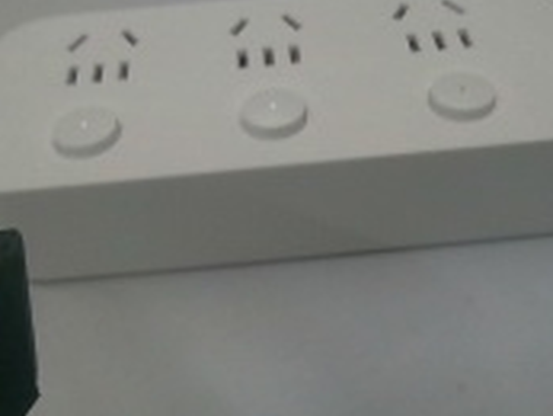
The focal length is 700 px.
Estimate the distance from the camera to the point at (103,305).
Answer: 0.159 metres
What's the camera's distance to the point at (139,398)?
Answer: 0.143 metres
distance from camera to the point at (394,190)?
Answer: 0.150 metres
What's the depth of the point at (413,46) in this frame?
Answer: 0.171 metres
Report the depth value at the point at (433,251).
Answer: 0.165 metres
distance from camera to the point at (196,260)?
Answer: 0.161 metres
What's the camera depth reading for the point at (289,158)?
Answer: 0.144 metres
